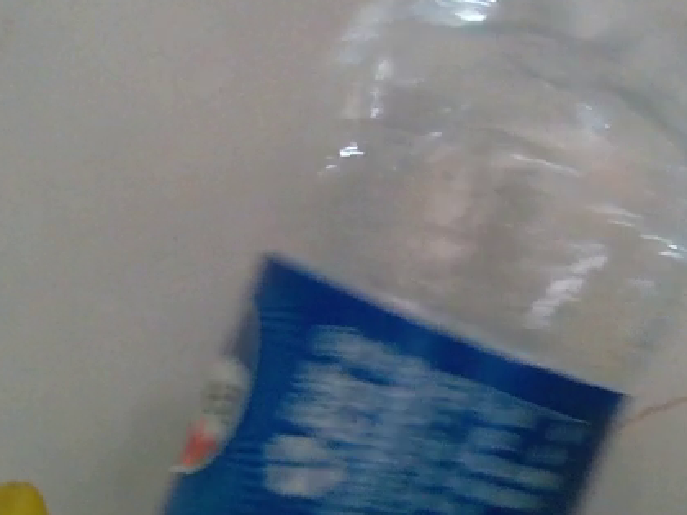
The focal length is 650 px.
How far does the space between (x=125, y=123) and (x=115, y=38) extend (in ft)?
0.060

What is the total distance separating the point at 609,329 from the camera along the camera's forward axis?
127 mm

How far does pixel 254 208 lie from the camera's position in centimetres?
13.2

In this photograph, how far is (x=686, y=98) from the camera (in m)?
0.129

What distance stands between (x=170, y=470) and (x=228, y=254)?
0.045 metres

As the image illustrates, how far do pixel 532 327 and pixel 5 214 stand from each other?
4.35 inches

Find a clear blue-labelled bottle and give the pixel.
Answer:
[455, 424]

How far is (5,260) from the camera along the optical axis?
134 millimetres

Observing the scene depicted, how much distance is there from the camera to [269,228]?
13.2 centimetres

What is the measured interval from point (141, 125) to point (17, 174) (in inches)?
1.10

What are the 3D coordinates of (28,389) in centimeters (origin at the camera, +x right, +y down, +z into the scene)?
(-6.4, 2.7, 13.2)

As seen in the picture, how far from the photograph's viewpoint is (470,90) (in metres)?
0.132

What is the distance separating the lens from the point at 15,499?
8.6cm

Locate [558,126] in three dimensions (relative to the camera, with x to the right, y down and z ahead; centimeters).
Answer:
(4.4, -2.7, 13.0)

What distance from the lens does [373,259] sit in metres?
0.130
